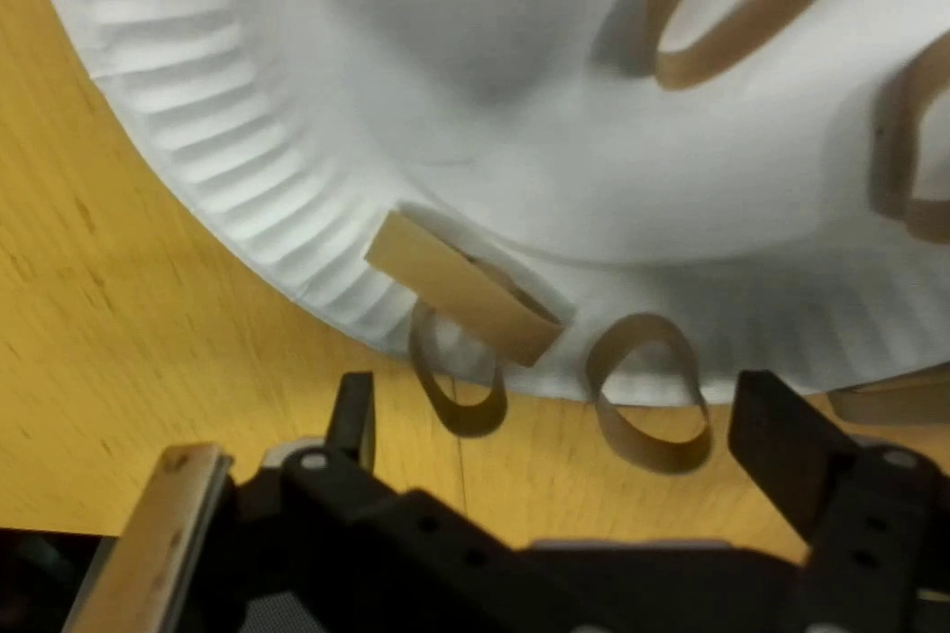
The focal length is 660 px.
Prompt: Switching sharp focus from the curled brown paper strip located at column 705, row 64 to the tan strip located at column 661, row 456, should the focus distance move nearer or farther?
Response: Farther.

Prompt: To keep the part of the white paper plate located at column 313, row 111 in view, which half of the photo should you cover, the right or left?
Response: Right.

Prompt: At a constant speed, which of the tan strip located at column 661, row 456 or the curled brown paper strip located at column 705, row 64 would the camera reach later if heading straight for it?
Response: The tan strip.

